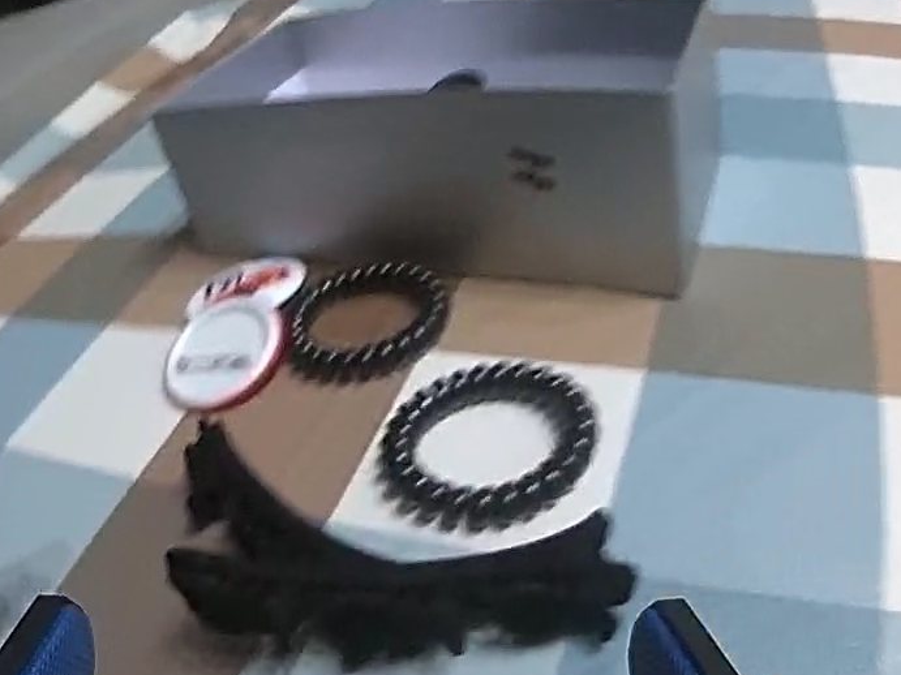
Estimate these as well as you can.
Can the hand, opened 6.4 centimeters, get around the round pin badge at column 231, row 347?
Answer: Yes
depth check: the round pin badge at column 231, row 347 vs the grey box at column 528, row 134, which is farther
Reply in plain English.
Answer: Between the round pin badge at column 231, row 347 and the grey box at column 528, row 134, the more distant from the lens is the round pin badge.
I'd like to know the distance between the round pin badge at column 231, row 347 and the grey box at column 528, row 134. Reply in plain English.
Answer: From the round pin badge at column 231, row 347 to the grey box at column 528, row 134 it is 0.107 meters.
